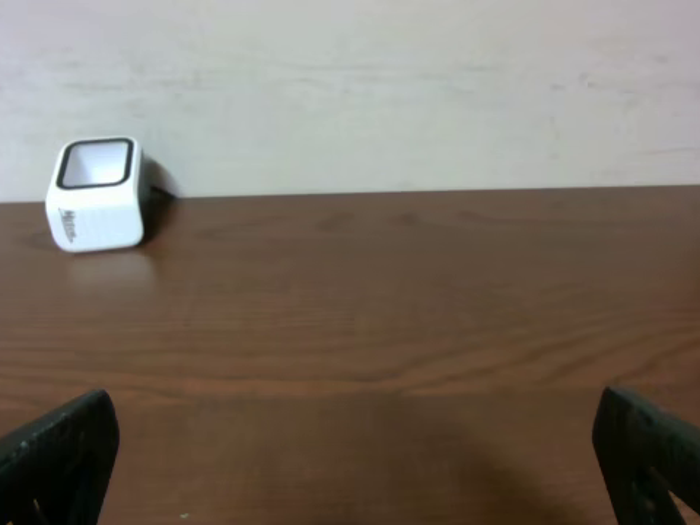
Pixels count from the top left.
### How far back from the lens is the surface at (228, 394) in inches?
Looking through the camera, the surface at (228, 394) is about 13 inches away.

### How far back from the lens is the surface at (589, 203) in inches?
Looking through the camera, the surface at (589, 203) is about 22 inches away.

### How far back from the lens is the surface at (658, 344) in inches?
Looking through the camera, the surface at (658, 344) is about 14 inches away.

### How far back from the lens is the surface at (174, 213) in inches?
Looking through the camera, the surface at (174, 213) is about 22 inches away.

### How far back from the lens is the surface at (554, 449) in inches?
Looking through the camera, the surface at (554, 449) is about 11 inches away.

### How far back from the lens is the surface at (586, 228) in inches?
Looking through the camera, the surface at (586, 228) is about 20 inches away.

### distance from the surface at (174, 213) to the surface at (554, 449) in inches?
Going straight from the surface at (174, 213) to the surface at (554, 449) covers 18 inches.

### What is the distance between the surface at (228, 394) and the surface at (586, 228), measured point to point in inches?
In the real scene, the surface at (228, 394) and the surface at (586, 228) are separated by 16 inches, point to point.

